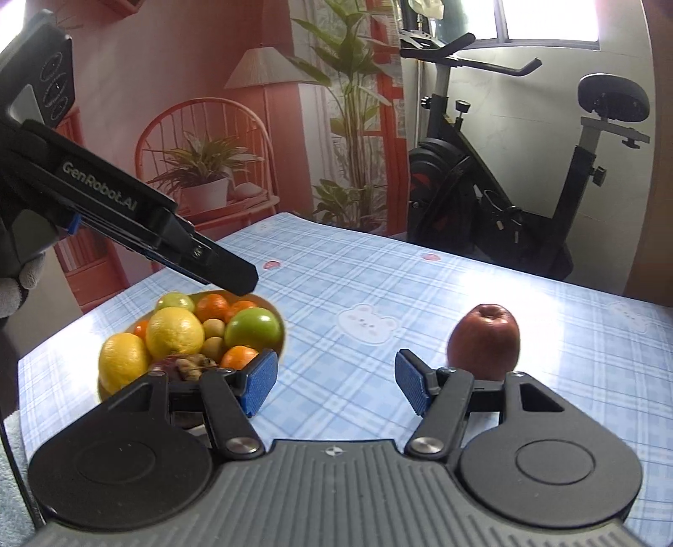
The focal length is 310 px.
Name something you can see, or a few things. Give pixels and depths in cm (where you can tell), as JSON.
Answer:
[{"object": "dark mangosteen", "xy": [185, 364]}, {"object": "bowl", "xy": [278, 317], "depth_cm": 26.6}, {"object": "potted plant", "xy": [206, 181], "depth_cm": 78.9}]

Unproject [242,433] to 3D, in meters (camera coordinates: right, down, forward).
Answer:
(-0.018, 0.034, 0.060)

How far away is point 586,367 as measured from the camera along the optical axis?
0.195 metres

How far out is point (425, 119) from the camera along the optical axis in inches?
44.77

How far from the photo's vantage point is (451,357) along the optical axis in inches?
8.12

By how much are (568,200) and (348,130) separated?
2.217 feet

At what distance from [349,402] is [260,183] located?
765 millimetres

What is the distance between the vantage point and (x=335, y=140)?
90.6 cm

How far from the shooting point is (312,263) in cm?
41.1

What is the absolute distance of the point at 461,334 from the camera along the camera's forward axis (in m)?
0.199

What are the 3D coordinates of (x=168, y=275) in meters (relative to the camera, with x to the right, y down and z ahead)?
(-0.240, 0.000, 0.437)

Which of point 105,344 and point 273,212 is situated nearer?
point 105,344

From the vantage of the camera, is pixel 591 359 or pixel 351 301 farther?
pixel 351 301

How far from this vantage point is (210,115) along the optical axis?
720 millimetres

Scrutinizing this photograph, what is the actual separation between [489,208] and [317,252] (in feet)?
1.688

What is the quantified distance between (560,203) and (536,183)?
363 mm

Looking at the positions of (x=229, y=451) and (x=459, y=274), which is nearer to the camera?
(x=229, y=451)

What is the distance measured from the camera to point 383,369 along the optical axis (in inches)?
9.43
